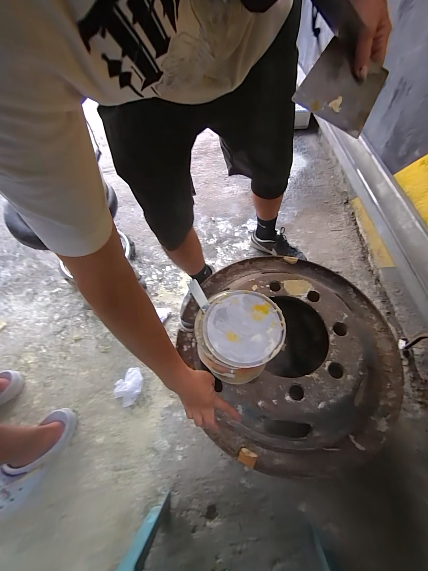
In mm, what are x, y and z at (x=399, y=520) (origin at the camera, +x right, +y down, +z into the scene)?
(486, 614, 601)

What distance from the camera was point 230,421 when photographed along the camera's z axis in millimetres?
551

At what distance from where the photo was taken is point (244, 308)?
0.456 meters

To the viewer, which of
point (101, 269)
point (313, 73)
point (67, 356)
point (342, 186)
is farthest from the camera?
point (342, 186)

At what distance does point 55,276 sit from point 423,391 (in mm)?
1469

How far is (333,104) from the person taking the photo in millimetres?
412

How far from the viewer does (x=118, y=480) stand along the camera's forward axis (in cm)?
66.7

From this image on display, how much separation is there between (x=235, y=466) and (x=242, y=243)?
33.53 inches

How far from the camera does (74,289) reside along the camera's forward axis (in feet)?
3.326

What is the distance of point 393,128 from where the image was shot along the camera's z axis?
2.708 ft

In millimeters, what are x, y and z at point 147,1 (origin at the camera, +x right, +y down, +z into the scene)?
(-51, -216, 175)

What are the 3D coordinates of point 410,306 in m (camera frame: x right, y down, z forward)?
(0.647, 0.069, 0.759)

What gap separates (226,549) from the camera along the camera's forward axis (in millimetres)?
583

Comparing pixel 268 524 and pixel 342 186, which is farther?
pixel 342 186

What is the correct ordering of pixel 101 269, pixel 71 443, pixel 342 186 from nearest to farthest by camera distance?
pixel 101 269 → pixel 71 443 → pixel 342 186

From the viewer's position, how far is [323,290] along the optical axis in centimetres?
64.8

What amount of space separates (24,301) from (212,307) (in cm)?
97.7

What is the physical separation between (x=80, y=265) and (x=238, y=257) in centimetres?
82.3

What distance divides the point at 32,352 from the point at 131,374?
1.333 feet

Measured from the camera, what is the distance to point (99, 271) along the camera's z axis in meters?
0.315

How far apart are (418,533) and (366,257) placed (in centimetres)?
86.3

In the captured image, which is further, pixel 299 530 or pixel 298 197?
pixel 298 197

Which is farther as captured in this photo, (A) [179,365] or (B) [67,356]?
(B) [67,356]
